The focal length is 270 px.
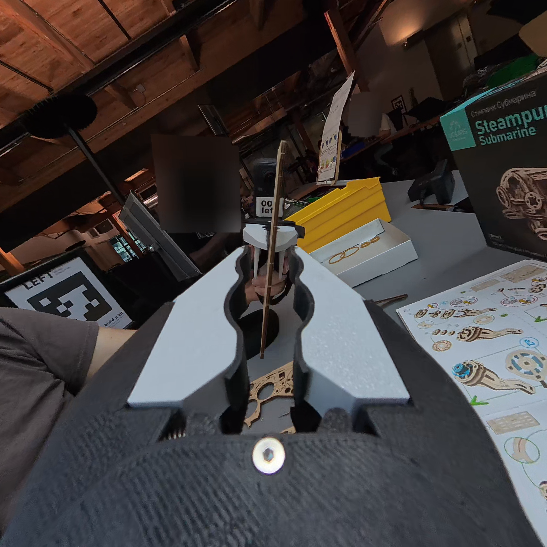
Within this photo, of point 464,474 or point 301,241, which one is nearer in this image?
point 464,474

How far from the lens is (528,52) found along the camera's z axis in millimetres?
2181

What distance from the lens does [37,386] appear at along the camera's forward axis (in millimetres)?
364

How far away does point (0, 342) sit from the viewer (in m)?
0.360

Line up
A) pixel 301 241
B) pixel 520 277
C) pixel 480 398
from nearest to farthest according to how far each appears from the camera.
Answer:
pixel 480 398
pixel 520 277
pixel 301 241

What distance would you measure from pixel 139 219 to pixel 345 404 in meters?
0.906

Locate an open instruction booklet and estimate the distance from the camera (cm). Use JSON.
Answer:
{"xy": [505, 365], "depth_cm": 19.0}

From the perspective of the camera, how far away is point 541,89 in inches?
7.37

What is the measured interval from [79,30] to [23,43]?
56.8 cm

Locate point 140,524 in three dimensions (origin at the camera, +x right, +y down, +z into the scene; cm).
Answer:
(-2.1, 4.0, 4.3)

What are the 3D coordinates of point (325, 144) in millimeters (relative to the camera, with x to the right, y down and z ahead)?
(264, -662, 1357)

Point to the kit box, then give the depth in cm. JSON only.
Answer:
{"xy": [523, 176], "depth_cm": 23.7}

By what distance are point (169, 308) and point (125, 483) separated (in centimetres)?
5.2

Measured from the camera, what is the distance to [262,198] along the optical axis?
1.239 feet

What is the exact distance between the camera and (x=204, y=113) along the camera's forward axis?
2.552m

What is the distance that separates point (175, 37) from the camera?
10.285 ft

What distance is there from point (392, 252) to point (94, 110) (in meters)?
2.107

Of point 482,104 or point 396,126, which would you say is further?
point 396,126

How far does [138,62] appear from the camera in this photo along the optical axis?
10.412 feet
